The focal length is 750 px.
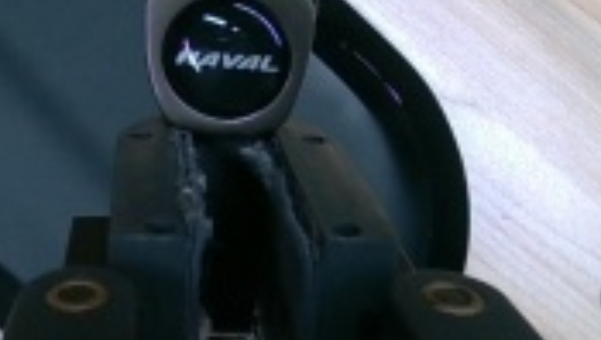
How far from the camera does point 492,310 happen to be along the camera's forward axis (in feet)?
0.250

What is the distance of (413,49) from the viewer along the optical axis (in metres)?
0.291

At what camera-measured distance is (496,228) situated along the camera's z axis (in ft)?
0.975

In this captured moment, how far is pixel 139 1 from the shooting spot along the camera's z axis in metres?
0.264

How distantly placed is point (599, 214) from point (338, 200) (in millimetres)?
244

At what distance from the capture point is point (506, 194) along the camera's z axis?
0.979ft

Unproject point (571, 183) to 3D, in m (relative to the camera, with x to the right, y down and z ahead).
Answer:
(0.099, 0.005, 0.304)

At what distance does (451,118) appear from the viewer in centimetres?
29.4

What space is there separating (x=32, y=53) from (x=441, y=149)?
0.488 feet

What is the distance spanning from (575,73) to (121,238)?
26.2 centimetres

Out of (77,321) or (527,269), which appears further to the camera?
(527,269)

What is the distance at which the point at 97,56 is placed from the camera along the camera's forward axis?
0.261m

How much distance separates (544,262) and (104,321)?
10.12 inches

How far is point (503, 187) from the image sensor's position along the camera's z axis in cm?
29.8

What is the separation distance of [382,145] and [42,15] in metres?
0.133

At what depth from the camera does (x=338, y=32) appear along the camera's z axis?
10.90 inches

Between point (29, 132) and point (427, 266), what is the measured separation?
153 mm

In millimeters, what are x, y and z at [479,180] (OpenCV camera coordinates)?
(64, 4, 296)

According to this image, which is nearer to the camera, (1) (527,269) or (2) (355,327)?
(2) (355,327)

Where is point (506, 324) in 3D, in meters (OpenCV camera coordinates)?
(0.019, 0.014, 0.074)
